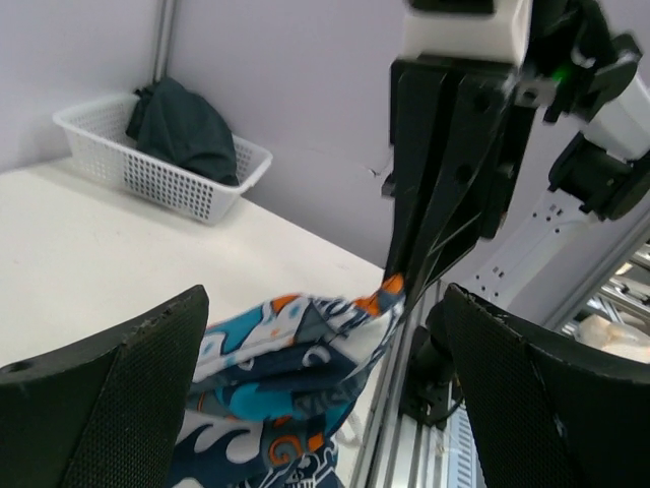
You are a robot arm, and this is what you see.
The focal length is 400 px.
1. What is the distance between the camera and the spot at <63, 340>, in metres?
Roughly 0.474 m.
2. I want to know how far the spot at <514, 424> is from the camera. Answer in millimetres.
Roughly 94 mm.
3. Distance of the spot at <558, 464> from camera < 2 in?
No.
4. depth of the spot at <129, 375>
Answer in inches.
Roughly 3.7 in.
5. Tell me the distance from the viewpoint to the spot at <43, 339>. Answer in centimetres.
Roughly 46.6 cm.
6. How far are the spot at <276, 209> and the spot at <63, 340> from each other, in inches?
Roughly 23.3 in.
